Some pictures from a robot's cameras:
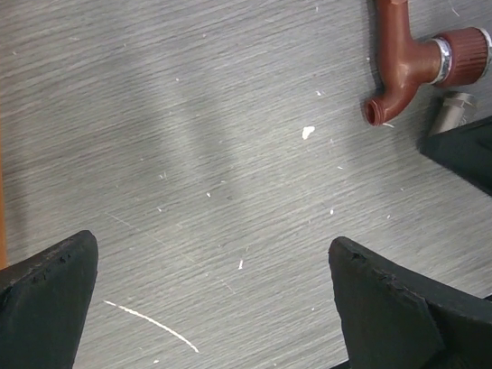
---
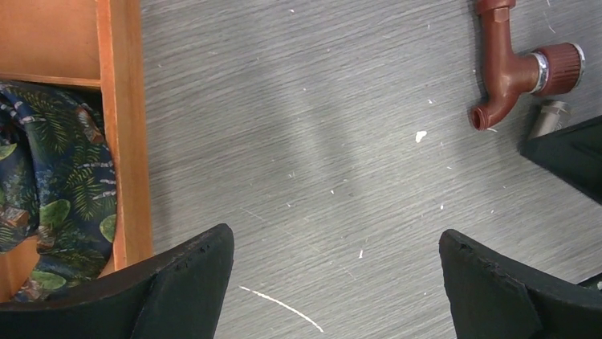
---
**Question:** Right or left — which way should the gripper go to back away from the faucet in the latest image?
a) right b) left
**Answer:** b

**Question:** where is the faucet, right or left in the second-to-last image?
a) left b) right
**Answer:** b

